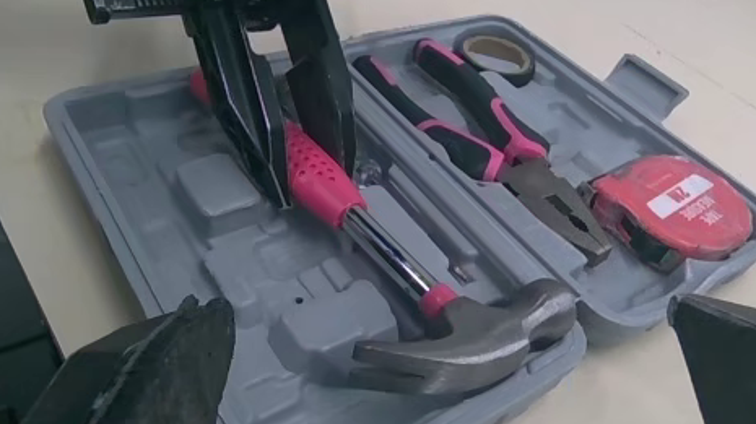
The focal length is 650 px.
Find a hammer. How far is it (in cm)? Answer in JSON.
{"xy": [478, 345], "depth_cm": 19.2}
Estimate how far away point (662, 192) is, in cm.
27.8
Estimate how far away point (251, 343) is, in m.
0.204
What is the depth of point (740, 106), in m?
0.414
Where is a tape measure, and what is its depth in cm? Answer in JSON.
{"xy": [669, 207], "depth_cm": 27.1}
